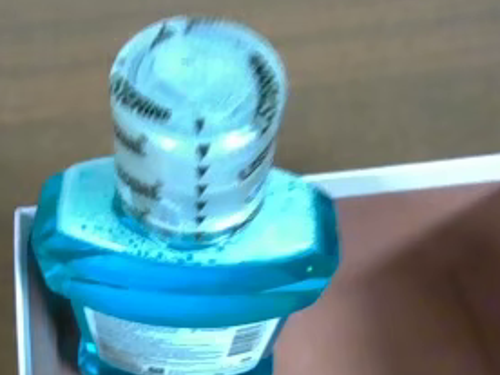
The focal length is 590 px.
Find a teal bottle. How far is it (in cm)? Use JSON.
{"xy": [183, 243], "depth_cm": 13.2}
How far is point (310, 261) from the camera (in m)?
0.142
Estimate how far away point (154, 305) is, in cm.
15.3
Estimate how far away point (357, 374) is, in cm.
26.5
